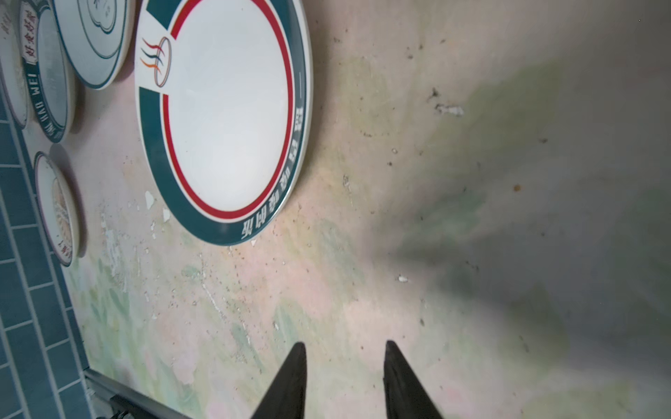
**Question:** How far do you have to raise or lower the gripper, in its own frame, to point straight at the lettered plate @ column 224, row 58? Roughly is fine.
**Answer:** Move the gripper 11 centimetres up.

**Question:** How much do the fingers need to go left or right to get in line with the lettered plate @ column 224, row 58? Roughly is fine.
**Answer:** 8 centimetres left, more or less.

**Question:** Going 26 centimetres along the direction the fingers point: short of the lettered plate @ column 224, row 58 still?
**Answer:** No

